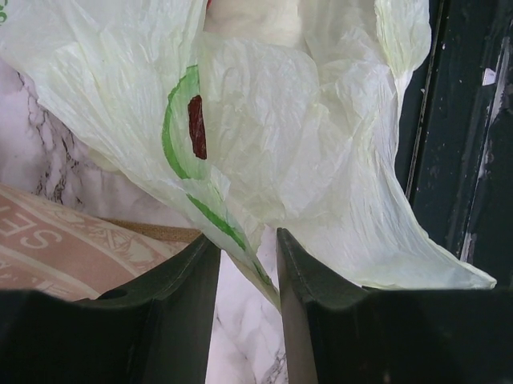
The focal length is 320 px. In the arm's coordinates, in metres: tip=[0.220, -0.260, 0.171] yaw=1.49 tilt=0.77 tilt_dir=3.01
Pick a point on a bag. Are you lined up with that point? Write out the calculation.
Bag: at (289, 148)
Spot straight below the gripper: (243, 197)
Offset right in the image ≈ 0.034 m
Offset up in the image ≈ 0.044 m
Image right, in the arm's axes = (cos(yaw), sin(yaw)) = (cos(1.49), sin(1.49)) = (0.081, 0.997)
Image up, in the arm's axes = (-sin(yaw), cos(yaw)) = (-0.997, 0.081)
Move = offset right * image right + offset up * image up = 0.034 * (0.081, 0.997) + 0.044 * (-0.997, 0.081) = (-0.041, 0.037) m
Goal = tip + move = (0.220, -0.260) + (-0.041, 0.037) = (0.179, -0.223) m
Length of the move = sqrt((-0.041)^2 + 0.037^2) = 0.055 m
Lined up (within 0.02 m)? 0.055 >= 0.02, so no
